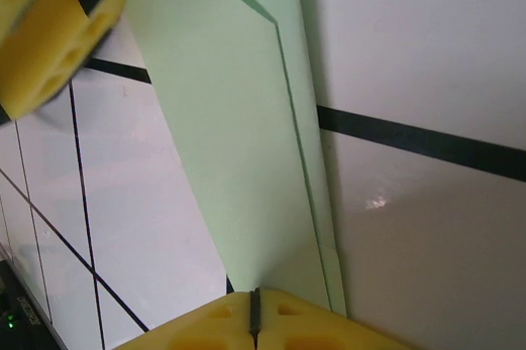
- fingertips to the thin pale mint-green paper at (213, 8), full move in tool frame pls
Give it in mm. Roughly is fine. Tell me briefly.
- Move 9 mm left, 65 mm up and 21 mm forward.
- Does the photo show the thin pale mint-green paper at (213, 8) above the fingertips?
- Yes.
